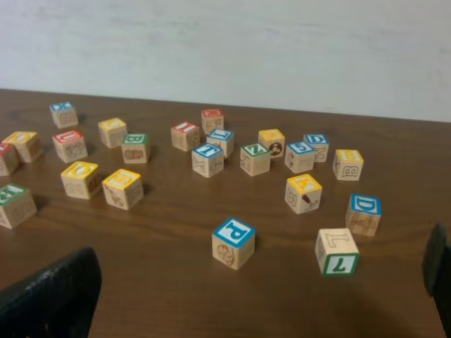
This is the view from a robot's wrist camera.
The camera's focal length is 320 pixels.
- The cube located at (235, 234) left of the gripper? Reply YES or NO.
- YES
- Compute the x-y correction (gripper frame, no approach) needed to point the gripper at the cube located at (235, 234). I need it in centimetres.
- In the end effector's frame, pointing the fingers straight at the cube located at (235, 234) calls for a shift of 2.3 centimetres to the left and 11.4 centimetres down.
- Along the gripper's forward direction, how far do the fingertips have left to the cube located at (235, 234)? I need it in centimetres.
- Projected onto the approach axis, the distance from the fingertips to the cube located at (235, 234) comes to 16.6 centimetres.
